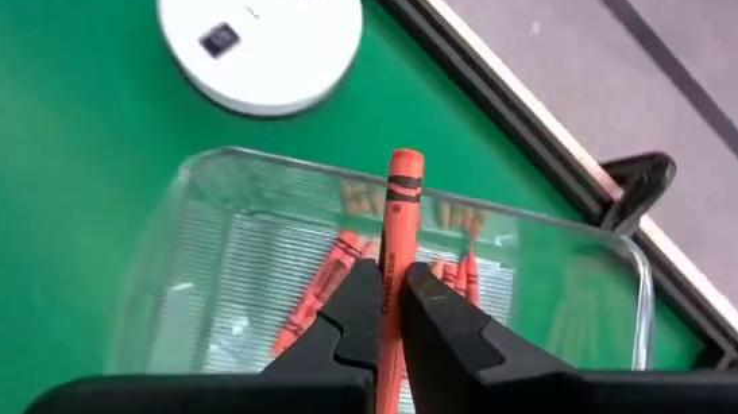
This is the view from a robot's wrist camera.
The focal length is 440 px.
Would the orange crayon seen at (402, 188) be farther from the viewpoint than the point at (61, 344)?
no
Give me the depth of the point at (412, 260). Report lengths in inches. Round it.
4 in
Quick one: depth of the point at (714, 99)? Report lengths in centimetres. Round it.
142 cm
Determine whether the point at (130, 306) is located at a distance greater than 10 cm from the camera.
yes
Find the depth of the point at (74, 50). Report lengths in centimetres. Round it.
28 cm
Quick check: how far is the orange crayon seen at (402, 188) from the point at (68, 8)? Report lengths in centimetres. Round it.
30 cm
